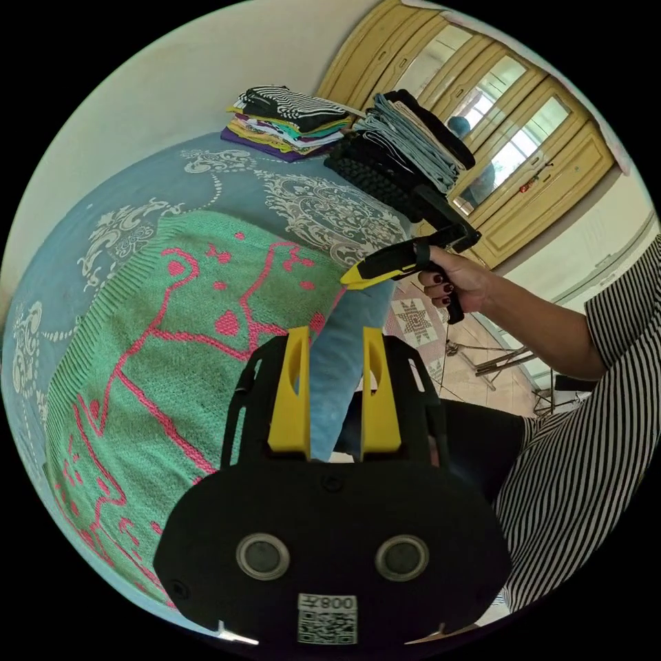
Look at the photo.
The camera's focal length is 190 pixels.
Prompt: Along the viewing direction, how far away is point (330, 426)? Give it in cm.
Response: I'd say 26.7cm.

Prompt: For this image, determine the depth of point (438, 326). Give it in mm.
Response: About 1457mm from the camera.

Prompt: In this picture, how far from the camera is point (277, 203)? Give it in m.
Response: Its depth is about 0.433m.

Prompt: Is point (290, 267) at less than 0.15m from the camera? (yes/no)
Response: No

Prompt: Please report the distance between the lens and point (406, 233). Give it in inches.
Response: The depth is 23.6in.

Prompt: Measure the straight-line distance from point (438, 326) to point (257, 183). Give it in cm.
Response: Around 153.7cm, point to point.

